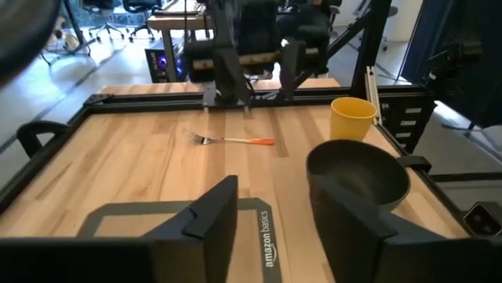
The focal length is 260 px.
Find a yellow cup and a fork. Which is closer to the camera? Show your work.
Yellow cup: pixel (346, 123), depth ~ 45.7 cm
Fork: pixel (201, 140), depth ~ 57.2 cm
Depths: 45.7 < 57.2
Closer: yellow cup
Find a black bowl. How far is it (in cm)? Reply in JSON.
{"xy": [365, 170], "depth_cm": 43.6}
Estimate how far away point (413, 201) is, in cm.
42.5
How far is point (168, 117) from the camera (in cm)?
65.4
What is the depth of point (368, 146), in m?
0.425
